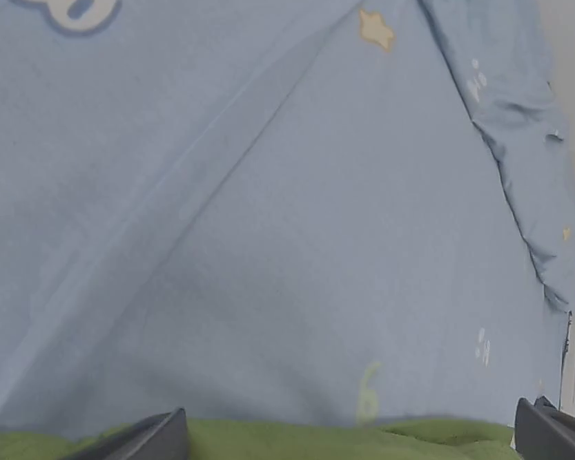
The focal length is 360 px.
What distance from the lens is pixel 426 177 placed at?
0.250 metres

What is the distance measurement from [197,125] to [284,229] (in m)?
0.055

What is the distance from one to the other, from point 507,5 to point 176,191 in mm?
429

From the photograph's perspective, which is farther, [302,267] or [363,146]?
[363,146]

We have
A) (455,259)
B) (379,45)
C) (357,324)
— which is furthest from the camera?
(455,259)

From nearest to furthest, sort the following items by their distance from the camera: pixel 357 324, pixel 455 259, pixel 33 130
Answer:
pixel 33 130, pixel 357 324, pixel 455 259

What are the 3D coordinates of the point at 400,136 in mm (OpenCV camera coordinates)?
(75, -64, 229)

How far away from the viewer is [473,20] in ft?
0.995

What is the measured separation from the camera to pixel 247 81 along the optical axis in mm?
142

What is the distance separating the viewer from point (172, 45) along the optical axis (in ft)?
0.396

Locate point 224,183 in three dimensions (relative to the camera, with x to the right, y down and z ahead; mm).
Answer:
(-23, -17, 133)

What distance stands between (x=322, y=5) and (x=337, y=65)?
0.036 m

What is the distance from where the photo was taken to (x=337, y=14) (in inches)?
7.44

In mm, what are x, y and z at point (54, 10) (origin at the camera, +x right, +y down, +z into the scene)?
(-74, -66, 93)

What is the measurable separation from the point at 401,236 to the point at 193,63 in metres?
0.155

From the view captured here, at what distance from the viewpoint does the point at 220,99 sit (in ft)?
0.436

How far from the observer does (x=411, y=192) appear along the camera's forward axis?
23.0 centimetres

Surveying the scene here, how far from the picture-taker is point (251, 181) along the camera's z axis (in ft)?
0.463

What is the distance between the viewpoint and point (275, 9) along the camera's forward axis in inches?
6.13

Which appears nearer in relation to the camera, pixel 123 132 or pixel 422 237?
pixel 123 132

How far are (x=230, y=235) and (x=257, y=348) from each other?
4.5cm

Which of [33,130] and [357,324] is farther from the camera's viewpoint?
[357,324]
